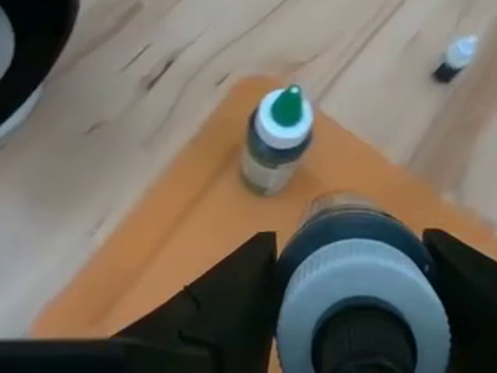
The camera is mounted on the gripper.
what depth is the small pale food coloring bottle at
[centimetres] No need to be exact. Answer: 8 cm
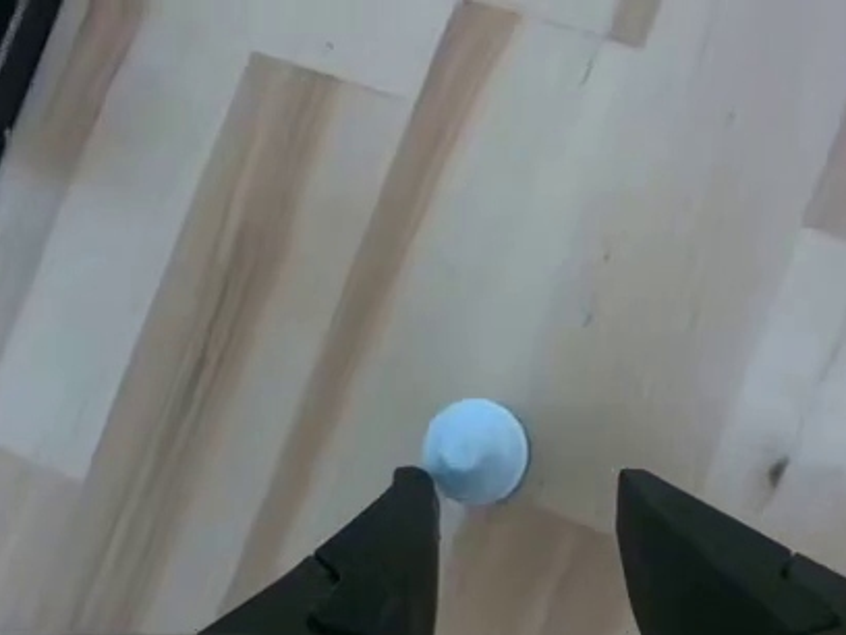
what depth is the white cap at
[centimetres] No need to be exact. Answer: 13 cm
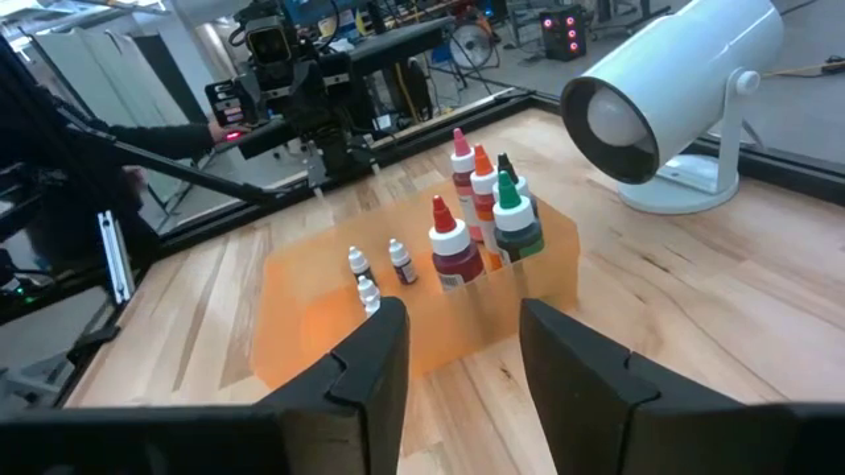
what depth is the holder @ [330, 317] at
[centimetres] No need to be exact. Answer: 43 cm
